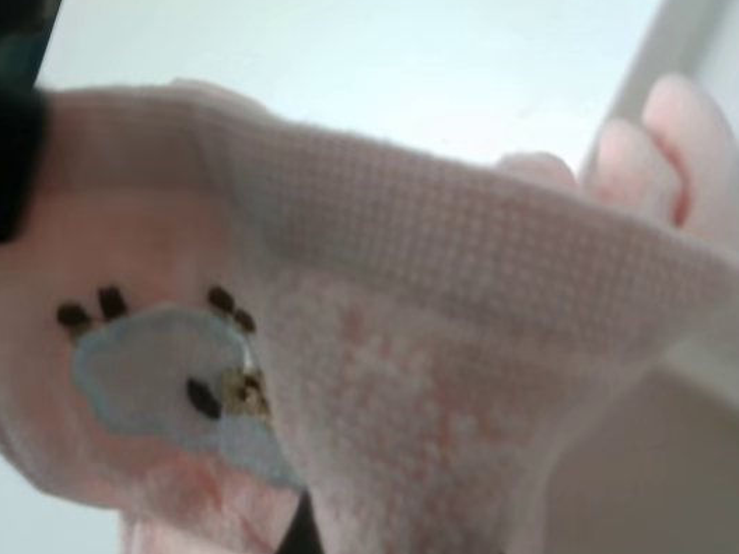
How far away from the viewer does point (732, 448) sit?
0.193 m

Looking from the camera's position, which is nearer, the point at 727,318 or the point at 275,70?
the point at 727,318

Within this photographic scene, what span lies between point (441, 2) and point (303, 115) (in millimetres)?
72

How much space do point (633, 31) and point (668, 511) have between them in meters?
0.123

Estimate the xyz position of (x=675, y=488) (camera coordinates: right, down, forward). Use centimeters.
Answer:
(7.2, 5.0, 20.0)

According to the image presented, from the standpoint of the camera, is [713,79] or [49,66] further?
[49,66]

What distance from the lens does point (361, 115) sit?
303mm

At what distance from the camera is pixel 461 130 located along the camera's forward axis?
10.53 inches

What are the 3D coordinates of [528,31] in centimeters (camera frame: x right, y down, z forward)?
(4.7, -7.3, 25.5)

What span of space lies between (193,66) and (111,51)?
90 mm

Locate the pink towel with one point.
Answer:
(370, 378)

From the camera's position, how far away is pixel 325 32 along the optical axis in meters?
0.326

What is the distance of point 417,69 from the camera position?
28.6 centimetres

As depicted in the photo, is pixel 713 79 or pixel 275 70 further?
pixel 275 70

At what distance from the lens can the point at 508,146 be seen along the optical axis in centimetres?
25.3

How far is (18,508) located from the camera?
0.454 m

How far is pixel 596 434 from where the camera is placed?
0.215m

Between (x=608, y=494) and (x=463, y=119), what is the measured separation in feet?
0.399
